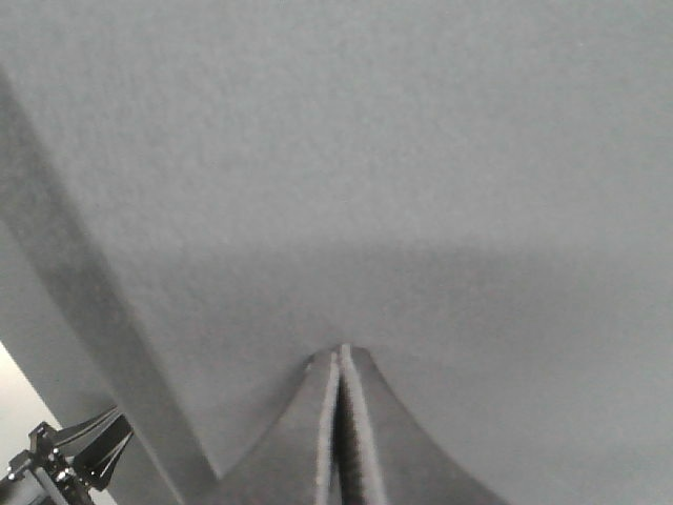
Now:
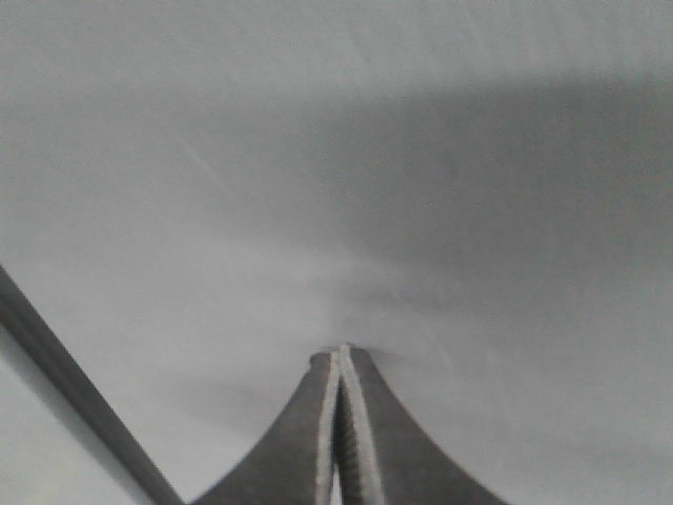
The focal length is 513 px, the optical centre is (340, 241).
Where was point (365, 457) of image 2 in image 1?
on the gripper
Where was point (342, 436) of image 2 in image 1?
on the gripper
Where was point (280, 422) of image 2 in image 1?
on the gripper
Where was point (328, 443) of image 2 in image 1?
on the gripper
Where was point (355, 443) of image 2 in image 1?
on the gripper
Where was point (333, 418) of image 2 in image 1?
on the gripper
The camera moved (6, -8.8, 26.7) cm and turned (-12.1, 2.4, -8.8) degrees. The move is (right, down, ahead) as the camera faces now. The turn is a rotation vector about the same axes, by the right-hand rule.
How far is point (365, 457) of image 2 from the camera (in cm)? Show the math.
Match in image 1: it moves with the camera, so can't triangulate
Estimated depth ≈ 7.3 cm
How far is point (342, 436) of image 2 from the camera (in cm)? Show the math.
Match in image 1: it moves with the camera, so can't triangulate
Estimated depth ≈ 8.8 cm
